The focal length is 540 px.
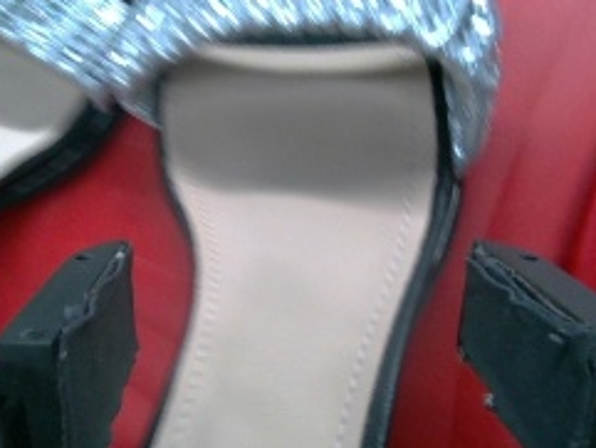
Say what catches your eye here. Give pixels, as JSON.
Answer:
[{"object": "beige sole", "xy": [298, 273]}]

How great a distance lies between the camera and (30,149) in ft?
0.558

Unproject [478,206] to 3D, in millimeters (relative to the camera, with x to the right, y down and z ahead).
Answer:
(46, -4, 143)

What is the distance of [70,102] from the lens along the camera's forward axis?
172mm

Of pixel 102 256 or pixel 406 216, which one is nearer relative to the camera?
pixel 102 256

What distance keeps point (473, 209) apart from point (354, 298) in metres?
0.040

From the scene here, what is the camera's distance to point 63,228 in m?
0.181

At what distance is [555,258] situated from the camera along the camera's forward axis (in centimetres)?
13.5

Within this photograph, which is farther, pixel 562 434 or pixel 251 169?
pixel 251 169

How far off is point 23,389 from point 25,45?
14.9 cm

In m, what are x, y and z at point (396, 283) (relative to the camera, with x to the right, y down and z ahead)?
(0.023, 0.014, 0.129)

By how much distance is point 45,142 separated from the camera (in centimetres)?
17.1

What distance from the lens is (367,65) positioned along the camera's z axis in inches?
5.70

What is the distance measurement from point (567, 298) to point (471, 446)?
0.217 ft

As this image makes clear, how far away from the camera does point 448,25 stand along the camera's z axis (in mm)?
127

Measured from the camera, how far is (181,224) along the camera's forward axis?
0.163m
